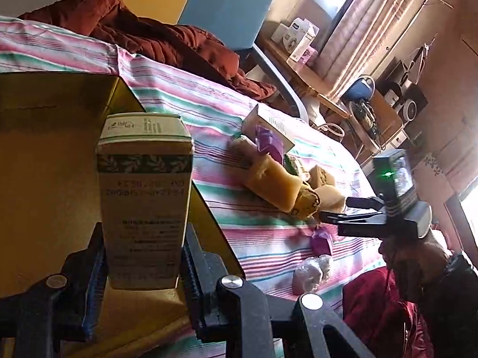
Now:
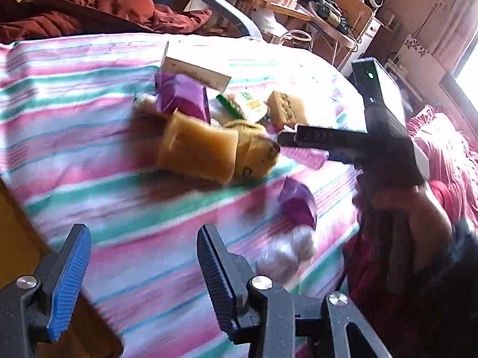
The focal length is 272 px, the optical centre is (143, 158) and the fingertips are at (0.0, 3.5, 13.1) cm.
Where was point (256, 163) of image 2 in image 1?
[302, 207]
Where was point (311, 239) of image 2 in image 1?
[328, 266]
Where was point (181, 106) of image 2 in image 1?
[271, 152]
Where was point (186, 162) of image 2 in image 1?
[264, 190]
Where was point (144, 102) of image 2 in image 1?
[243, 141]
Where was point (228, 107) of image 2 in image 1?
[289, 165]
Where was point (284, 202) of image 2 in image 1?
[313, 239]
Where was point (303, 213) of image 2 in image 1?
[325, 249]
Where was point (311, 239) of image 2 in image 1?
[328, 267]
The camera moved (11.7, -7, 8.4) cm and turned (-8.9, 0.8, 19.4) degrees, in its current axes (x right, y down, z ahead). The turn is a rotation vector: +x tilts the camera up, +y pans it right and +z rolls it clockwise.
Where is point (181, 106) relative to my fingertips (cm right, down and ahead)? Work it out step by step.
Match in image 1: (271, 152)
Lens distortion: too large to triangulate
Depth by eye ≈ 26.3 cm
Right of the camera = (x - centre x) · depth / focal length = (181 - 143) · 26.3 / 272 = 3.7 cm
Down from the camera = (y - centre y) · depth / focal length = (106 - 158) · 26.3 / 272 = -5.0 cm
From the fingertips = (right, down, depth) - fingertips = (3.7, -5.0, 26.3) - (0.0, 3.5, 13.1) = (3.7, -8.5, 13.2) cm
If I closed now, would that point be between the fingertips? no
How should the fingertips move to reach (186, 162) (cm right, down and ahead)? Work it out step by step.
Match in image 1: (264, 190)
Lens distortion: too large to triangulate
Depth by eye ≈ 25.6 cm
Right of the camera = (x - centre x) · depth / focal length = (186 - 143) · 25.6 / 272 = 4.0 cm
Down from the camera = (y - centre y) · depth / focal length = (162 - 158) · 25.6 / 272 = 0.4 cm
From the fingertips = (right, down, depth) - fingertips = (4.0, 0.4, 25.6) - (0.0, 3.5, 13.1) = (4.0, -3.1, 12.5) cm
If I closed now, would that point be between the fingertips? no
